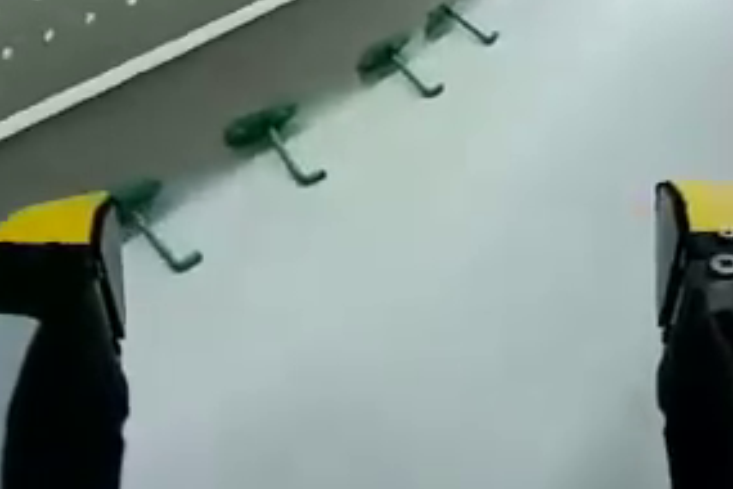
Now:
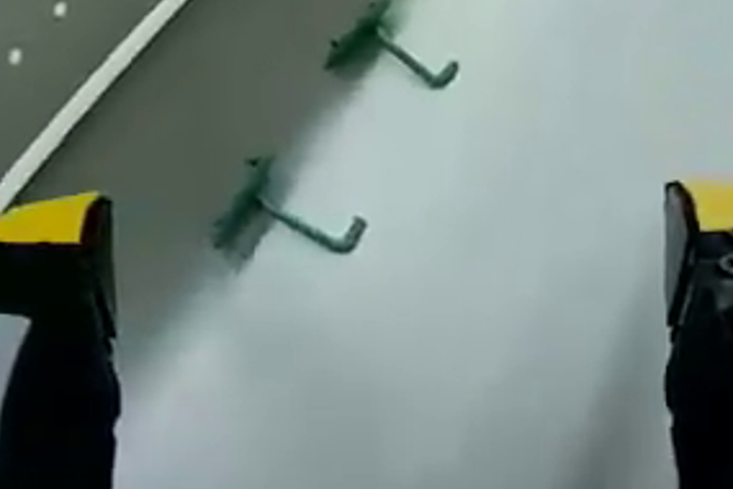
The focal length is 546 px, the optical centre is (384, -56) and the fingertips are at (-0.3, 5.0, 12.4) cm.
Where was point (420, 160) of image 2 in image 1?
[266, 231]
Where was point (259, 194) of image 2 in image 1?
[137, 209]
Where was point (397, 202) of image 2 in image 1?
[239, 254]
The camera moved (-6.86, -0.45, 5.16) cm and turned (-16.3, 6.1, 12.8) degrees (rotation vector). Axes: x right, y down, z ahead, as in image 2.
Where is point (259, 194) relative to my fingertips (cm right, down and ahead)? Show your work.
Same point in image 1: (137, 209)
Lens distortion: too large to triangulate
Estimated depth ≈ 17.8 cm
Right of the camera ≈ -4.5 cm
Down from the camera ≈ 9.0 cm
Offset = (right, down, depth) - fingertips = (-4.5, 9.0, 17.8) - (-0.3, 5.0, 12.4) = (-4.2, 4.0, 5.4) cm
Between the fingers? no
